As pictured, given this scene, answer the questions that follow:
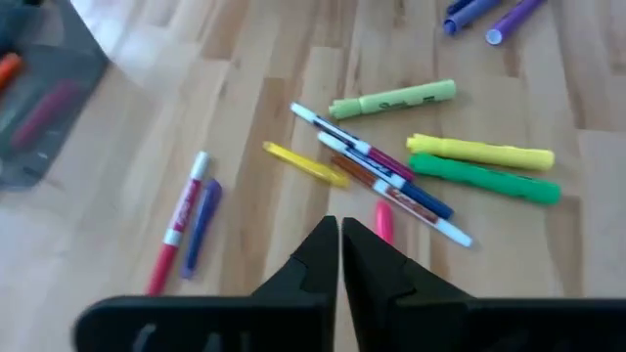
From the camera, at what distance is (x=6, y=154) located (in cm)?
27.1

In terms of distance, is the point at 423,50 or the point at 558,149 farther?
the point at 423,50

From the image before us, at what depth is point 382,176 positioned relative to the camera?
0.278m

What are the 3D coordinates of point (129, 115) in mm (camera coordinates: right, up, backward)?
(-195, 67, -331)

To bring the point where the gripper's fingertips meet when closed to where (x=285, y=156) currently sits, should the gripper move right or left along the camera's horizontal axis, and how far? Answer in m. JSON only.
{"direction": "left", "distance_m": 0.038}

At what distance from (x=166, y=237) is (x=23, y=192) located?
0.163m

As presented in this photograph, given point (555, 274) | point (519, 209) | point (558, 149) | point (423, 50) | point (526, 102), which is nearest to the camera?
point (555, 274)

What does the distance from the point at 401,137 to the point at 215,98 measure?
0.640 ft

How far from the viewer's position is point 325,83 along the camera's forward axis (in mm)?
333

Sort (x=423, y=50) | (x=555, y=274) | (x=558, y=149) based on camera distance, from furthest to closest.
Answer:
1. (x=423, y=50)
2. (x=558, y=149)
3. (x=555, y=274)

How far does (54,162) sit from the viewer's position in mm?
313

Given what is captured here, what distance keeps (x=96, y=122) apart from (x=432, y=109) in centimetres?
34.7

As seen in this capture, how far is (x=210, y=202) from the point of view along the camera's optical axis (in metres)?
0.279

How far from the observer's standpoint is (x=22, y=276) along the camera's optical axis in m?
0.269

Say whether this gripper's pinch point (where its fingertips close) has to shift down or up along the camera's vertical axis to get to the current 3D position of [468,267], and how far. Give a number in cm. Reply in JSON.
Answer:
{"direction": "down", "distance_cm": 5.1}

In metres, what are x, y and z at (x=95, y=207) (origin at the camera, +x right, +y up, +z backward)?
(-0.204, -0.026, -0.290)

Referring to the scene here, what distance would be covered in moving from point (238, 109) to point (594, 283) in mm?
341

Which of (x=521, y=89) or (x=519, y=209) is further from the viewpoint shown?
(x=521, y=89)

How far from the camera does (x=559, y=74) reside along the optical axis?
32.0 centimetres

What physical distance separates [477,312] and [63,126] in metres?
0.401

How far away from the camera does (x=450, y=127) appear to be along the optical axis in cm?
30.3

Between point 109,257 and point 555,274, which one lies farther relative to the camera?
point 109,257

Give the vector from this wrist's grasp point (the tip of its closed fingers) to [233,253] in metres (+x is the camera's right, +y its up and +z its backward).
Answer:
(-0.079, -0.044, -0.157)

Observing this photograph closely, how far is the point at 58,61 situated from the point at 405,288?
0.456m

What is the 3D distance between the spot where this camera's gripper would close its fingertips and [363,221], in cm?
16.5

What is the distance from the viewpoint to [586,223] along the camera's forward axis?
0.850 ft

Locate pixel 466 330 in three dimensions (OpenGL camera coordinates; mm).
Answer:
(18, -18, -37)
